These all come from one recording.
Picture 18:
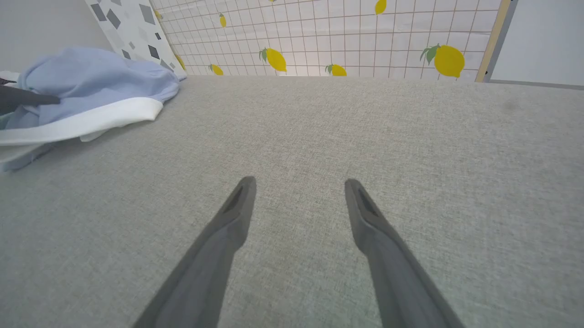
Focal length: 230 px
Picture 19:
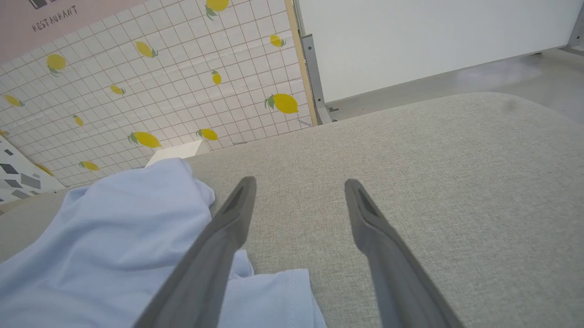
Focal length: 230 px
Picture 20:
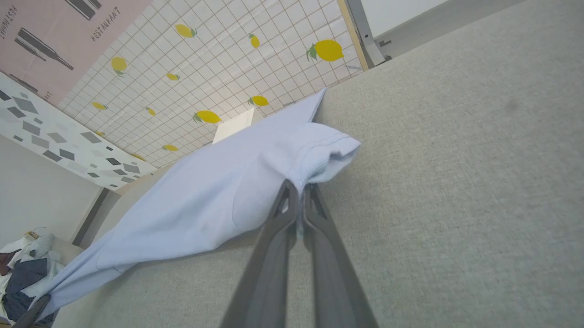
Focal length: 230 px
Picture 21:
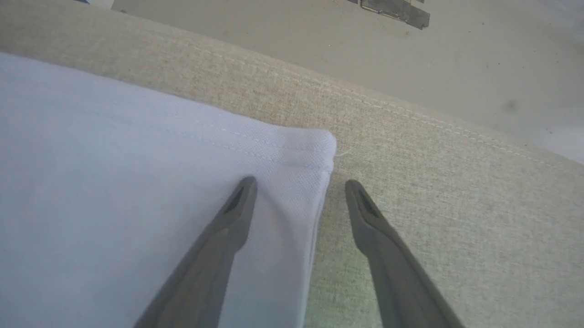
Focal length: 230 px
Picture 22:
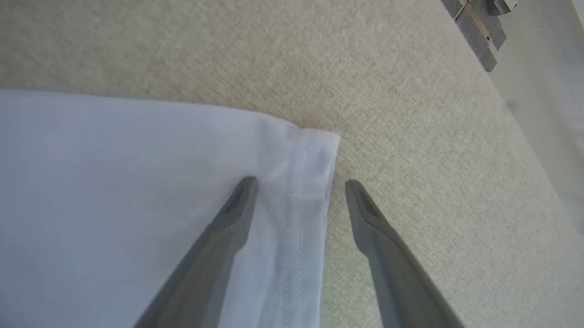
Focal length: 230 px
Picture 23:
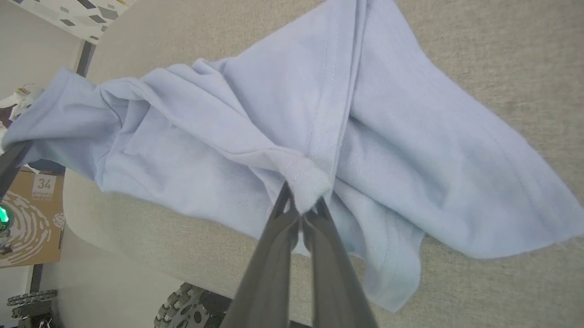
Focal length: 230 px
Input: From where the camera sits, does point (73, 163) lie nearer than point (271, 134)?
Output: No.
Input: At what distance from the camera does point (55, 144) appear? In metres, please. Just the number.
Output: 0.260
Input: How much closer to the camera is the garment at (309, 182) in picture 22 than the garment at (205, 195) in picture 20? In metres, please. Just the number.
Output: 0.162
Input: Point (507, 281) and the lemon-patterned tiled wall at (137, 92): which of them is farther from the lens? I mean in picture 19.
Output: lemon-patterned tiled wall at (137, 92)
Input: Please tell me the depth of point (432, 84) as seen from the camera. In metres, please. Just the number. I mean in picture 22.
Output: 0.125
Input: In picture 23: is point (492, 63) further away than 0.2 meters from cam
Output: No.
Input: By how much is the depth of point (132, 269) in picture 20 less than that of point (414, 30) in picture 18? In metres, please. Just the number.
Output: 0.279
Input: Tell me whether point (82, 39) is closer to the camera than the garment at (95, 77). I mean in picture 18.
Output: No.
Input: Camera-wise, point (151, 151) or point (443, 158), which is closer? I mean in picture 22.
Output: point (151, 151)
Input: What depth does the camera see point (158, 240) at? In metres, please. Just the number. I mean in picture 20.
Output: 0.290
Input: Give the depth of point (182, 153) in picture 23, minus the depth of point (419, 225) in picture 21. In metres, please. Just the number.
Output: 0.083
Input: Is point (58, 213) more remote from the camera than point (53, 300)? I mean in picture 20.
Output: Yes.
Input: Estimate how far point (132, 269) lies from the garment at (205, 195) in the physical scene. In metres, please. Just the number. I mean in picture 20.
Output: 0.219
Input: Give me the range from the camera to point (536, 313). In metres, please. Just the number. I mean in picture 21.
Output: 0.126
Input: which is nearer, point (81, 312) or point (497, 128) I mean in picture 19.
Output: point (81, 312)
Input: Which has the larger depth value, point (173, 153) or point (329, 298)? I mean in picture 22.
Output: point (329, 298)
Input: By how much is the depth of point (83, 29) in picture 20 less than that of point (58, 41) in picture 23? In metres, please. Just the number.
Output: 0.793
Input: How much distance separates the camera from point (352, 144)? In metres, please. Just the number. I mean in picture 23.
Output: 0.127
